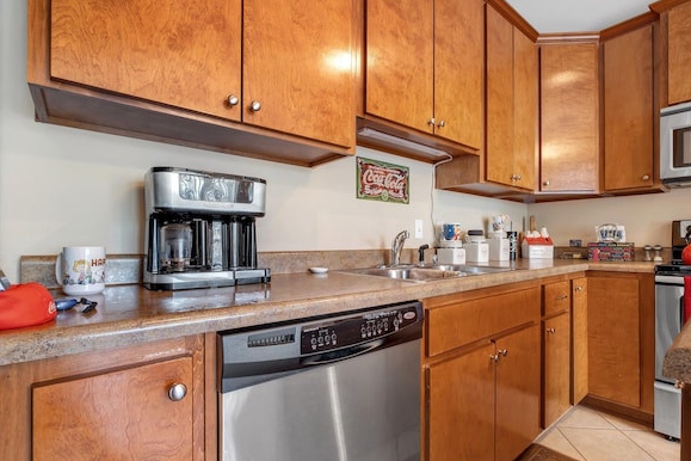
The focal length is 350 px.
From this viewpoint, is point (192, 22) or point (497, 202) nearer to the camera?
point (192, 22)

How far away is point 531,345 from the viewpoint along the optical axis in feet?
5.35

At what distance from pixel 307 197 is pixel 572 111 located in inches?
82.0

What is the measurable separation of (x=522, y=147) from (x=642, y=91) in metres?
0.83

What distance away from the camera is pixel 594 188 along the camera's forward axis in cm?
241

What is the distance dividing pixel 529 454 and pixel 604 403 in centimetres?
79

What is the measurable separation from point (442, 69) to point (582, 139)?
4.55ft

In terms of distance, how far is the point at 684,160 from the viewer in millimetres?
2023

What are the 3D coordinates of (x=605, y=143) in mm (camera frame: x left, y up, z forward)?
(-1815, 602, 2385)

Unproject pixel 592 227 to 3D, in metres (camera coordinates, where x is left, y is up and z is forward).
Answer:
(-1.94, 0.02, 2.68)

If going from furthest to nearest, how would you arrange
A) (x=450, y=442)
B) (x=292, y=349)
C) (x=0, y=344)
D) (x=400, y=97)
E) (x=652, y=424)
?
(x=652, y=424) → (x=400, y=97) → (x=450, y=442) → (x=292, y=349) → (x=0, y=344)

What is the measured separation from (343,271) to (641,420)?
1.95 meters

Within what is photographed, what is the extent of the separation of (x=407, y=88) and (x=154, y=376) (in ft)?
4.67

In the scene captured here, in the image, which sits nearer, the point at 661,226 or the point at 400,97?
the point at 400,97

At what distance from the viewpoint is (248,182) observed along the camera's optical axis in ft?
3.77

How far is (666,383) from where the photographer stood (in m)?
1.80

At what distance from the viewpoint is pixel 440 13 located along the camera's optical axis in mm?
1747

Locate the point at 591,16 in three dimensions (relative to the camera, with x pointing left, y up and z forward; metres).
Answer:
(-1.59, 1.39, 2.24)

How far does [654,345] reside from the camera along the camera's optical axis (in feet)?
6.13

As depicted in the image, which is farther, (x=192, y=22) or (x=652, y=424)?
(x=652, y=424)

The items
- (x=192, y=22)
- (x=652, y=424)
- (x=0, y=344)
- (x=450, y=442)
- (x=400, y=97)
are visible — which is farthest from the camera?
(x=652, y=424)

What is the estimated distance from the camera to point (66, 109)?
3.32ft

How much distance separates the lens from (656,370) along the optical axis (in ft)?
6.04
